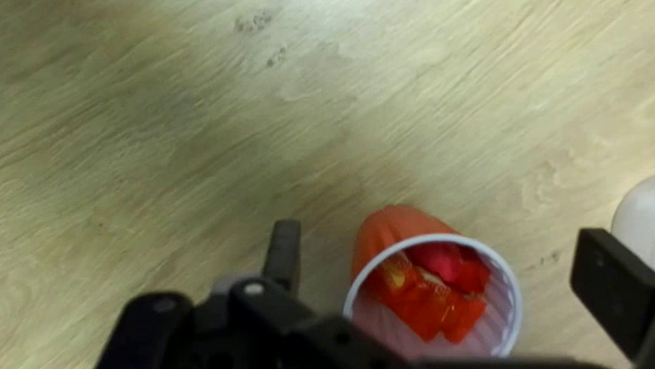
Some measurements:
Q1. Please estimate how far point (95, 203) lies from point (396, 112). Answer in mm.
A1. 228 mm

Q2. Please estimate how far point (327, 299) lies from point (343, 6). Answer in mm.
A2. 218 mm

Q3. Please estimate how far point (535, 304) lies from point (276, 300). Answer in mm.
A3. 359 mm

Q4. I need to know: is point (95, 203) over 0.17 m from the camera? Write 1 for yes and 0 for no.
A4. 1

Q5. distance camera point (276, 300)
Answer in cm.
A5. 11.1 cm

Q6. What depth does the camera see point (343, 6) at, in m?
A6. 0.348 m

